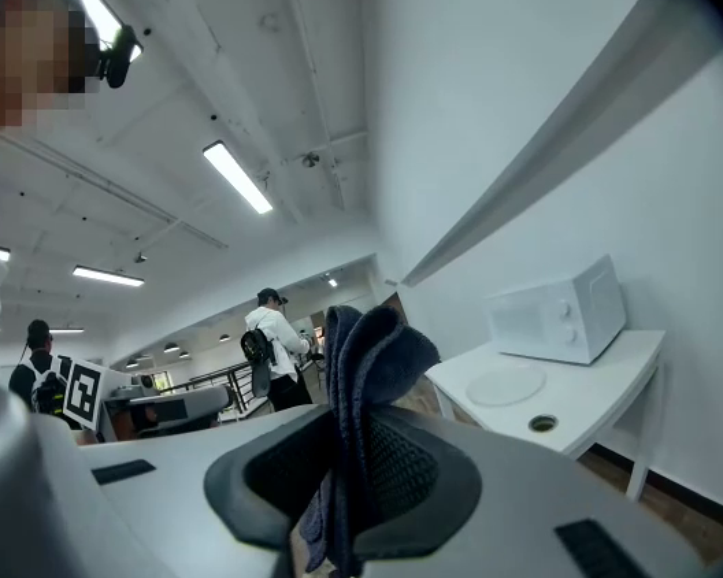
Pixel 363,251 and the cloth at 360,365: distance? approx. 11.4 feet
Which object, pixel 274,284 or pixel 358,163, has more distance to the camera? pixel 274,284
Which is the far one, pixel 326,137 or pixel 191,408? pixel 326,137
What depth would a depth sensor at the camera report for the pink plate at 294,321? I can't answer that: there isn't a pink plate in the photo.
